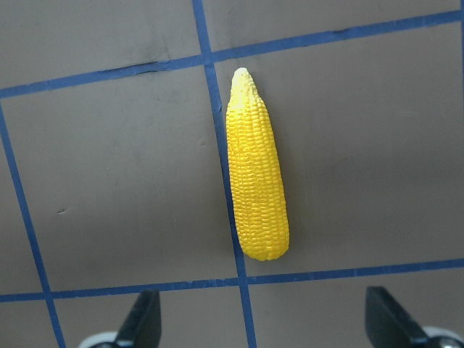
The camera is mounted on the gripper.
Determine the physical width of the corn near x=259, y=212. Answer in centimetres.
4.6 cm.

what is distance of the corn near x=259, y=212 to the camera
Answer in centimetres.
30.9 cm.

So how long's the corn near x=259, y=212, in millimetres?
181 mm.

